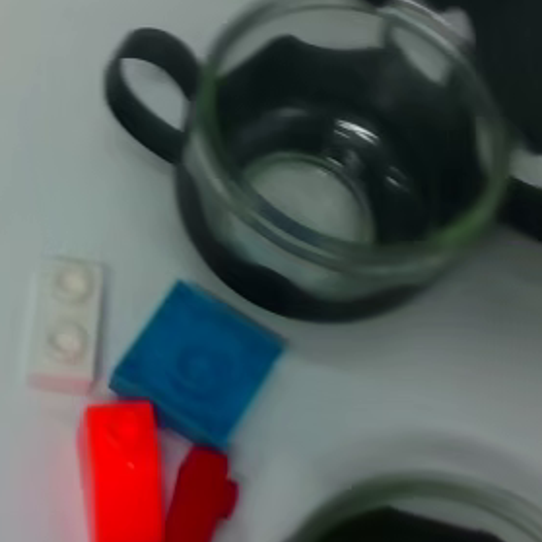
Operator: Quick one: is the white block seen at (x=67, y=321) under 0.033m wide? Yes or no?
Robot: Yes.
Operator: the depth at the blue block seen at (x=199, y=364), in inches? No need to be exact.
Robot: 11in.
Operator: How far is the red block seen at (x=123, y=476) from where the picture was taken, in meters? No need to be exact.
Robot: 0.26m.
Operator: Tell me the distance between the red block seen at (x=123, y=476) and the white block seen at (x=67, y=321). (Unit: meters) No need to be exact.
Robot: 0.05m.
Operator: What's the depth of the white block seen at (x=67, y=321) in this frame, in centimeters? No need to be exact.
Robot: 29cm.
